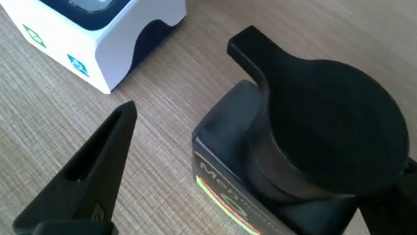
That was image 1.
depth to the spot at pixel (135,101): 19.4 cm
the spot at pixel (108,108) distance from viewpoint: 18.9 cm
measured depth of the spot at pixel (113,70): 17.7 cm
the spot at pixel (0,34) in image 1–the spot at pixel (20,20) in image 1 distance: 5.3 cm
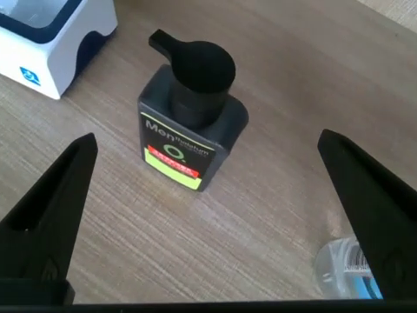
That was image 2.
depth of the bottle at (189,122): 16.8 cm
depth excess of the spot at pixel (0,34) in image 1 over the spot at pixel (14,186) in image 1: 4.4 cm
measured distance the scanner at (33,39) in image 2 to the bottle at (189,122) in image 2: 15.4 cm
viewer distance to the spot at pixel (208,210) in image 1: 16.6 cm
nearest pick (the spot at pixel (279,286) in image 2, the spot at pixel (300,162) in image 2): the spot at pixel (279,286) in image 2
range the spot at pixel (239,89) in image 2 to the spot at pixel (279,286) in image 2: 18.9 cm
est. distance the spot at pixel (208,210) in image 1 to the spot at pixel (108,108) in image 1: 11.2 cm
